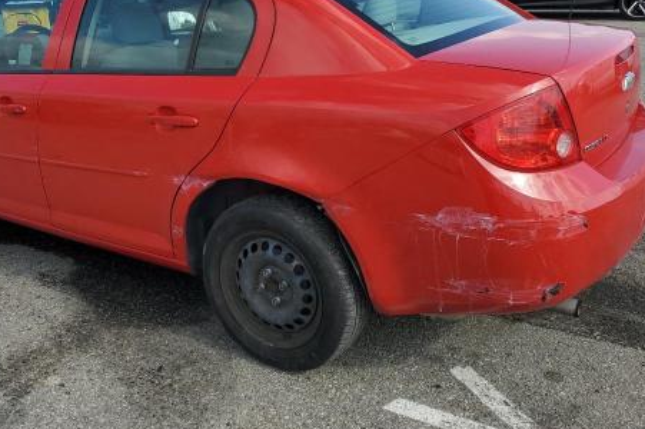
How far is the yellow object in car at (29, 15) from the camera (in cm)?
376.8
